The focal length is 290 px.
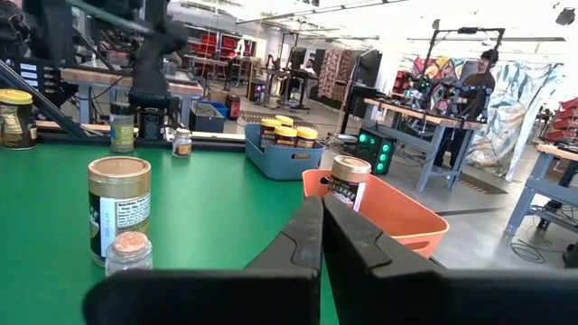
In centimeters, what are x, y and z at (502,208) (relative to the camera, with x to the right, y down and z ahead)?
(242.8, 51.9, 327.4)

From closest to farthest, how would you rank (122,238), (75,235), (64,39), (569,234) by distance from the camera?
(122,238) < (64,39) < (75,235) < (569,234)

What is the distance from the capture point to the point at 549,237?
271.4cm

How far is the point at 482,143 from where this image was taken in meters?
4.520

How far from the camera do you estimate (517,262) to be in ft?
7.131

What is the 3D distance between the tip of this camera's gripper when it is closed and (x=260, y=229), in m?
0.365

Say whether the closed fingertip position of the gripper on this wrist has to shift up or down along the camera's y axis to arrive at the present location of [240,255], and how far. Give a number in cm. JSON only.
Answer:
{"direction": "down", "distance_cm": 10.4}

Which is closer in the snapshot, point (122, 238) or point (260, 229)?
point (122, 238)

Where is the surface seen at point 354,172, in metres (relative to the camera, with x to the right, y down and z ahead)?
(0.101, 0.016, 0.447)

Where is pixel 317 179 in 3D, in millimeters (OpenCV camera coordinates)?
(51, 29, 507)

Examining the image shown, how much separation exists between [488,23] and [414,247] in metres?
5.317

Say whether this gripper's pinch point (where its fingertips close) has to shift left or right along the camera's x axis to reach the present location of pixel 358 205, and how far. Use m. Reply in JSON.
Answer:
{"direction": "right", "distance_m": 0.104}

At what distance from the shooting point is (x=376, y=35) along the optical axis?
4.967 m

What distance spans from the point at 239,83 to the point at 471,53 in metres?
3.602

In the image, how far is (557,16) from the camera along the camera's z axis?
3969mm

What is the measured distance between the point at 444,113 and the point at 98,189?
364.8cm

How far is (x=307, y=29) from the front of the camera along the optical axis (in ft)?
17.054

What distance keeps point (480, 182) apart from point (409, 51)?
230.7 cm

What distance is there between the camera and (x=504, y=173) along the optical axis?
4.388m

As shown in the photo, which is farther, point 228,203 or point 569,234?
point 569,234

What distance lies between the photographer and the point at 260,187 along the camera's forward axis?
2.023 ft

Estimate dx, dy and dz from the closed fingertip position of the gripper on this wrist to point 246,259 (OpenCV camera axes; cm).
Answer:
(-6.5, 10.9, 27.2)

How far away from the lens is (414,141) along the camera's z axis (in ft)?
10.689

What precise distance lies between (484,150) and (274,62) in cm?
372.5

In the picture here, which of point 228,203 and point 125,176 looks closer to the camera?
point 125,176

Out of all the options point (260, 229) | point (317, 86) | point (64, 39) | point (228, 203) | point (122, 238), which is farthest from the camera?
point (317, 86)

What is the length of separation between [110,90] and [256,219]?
213.6cm
